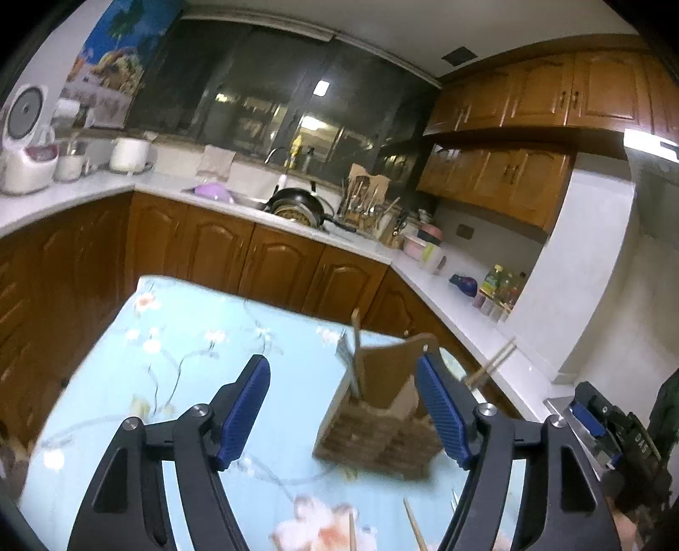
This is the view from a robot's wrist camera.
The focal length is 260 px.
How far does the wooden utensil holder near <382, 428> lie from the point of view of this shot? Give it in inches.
I'd say 9.5 in.
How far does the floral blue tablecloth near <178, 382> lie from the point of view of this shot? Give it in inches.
I'd say 11.0 in.
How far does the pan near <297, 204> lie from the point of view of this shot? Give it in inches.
I'd say 49.4 in.
